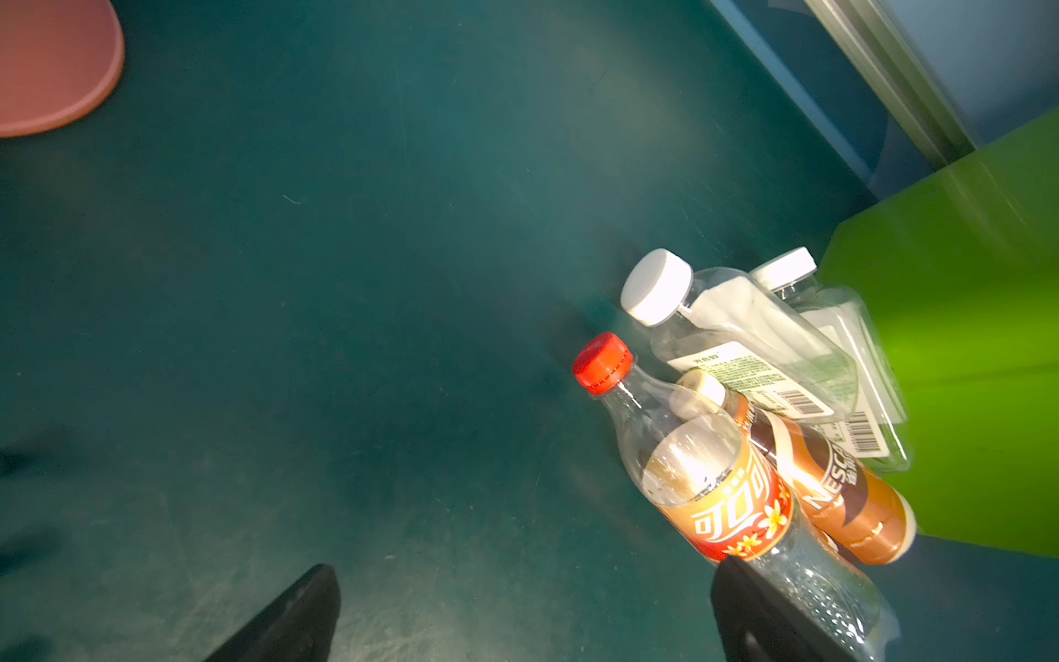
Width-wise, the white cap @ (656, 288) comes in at 1.4 inches.
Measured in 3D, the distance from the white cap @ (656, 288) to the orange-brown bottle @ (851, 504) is 6.6 inches.
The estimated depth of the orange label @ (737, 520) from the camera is 6.9 inches.
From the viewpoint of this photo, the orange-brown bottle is 8.5 inches away.
